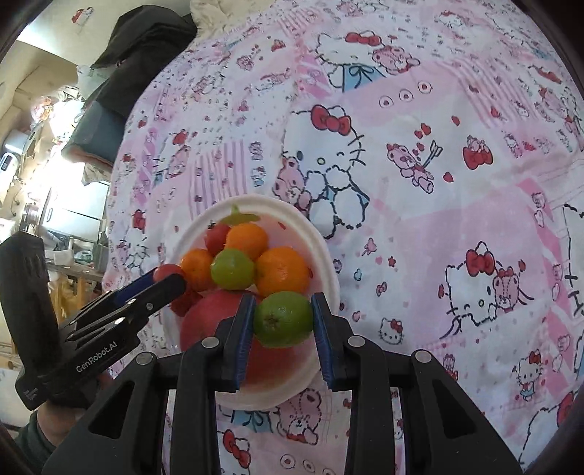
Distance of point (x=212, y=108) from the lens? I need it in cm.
In this image, the depth of point (x=212, y=108) is roughly 30.5 cm.

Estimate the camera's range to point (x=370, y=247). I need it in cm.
Seen from the camera, point (x=370, y=247) lies at a depth of 15.4 cm.

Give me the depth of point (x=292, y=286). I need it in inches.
From where the picture was taken, point (x=292, y=286) is about 6.4 in away.

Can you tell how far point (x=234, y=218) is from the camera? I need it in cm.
From where the picture was taken, point (x=234, y=218) is about 22.4 cm away.

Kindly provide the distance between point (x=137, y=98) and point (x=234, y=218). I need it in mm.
The straight-line distance between point (x=137, y=98) and point (x=234, y=218) is 663 mm.

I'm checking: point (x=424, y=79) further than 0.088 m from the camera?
Yes.

